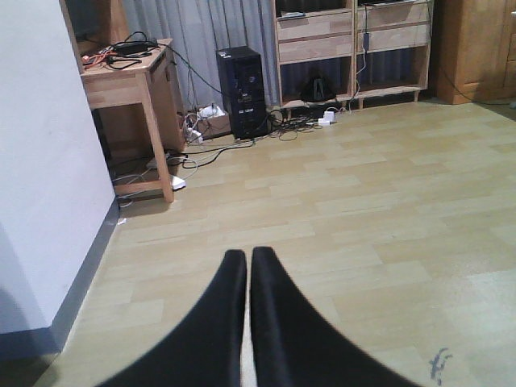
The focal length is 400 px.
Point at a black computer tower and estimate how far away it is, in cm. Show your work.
Pixel: (239, 64)
Opposite edges: (237, 47), (249, 138)
Span in pixels = √((249 - 237)² + (138 - 47)²) = 92 px
Actual span ≈ 68.1 cm
Depth = focal length × actual span / span in pixels = 400 × 68.1 / 92 = 296.1 cm
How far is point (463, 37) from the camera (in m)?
2.891
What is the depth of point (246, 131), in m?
2.901
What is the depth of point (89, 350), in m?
1.304
